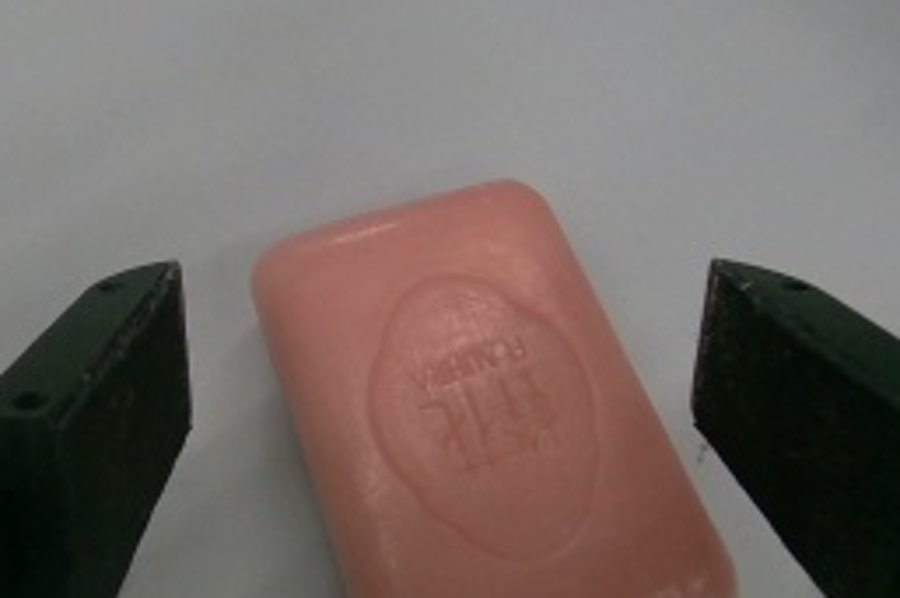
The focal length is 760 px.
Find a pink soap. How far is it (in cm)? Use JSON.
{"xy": [537, 564], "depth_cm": 10.2}
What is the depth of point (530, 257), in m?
0.122
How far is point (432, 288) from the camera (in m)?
0.118
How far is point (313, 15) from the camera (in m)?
0.179
